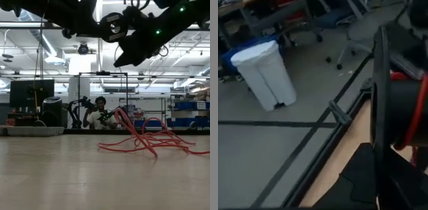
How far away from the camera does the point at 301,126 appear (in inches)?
89.04

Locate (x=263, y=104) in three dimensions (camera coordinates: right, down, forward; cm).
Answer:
(-61.1, -0.5, 274.8)

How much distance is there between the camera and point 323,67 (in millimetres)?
3259

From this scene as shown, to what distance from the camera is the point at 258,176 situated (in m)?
1.90

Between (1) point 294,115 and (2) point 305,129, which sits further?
(1) point 294,115

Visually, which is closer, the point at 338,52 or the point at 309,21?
the point at 338,52

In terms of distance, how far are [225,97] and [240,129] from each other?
113.3 centimetres

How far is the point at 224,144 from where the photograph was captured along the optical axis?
8.167ft

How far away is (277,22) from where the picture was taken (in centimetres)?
369.8

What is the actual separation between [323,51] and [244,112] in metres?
1.48

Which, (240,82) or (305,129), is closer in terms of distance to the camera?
(305,129)

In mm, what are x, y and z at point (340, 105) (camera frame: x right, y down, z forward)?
(168, 1, 2306)

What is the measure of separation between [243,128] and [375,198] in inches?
106.86

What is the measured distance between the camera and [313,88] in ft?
9.26

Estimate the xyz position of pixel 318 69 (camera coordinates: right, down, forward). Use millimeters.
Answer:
(-50, -440, 3237)

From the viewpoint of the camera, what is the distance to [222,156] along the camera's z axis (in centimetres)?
232.3

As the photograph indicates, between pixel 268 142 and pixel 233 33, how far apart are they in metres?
2.10

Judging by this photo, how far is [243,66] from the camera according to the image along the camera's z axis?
2471 mm

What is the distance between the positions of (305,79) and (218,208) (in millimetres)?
1775

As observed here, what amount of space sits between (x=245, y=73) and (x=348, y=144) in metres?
2.15

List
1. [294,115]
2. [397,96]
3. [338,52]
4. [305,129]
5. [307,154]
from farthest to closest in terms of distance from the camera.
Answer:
[338,52] > [294,115] > [305,129] > [307,154] > [397,96]

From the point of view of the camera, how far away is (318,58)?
3.57 m

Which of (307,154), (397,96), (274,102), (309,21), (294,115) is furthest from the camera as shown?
(309,21)
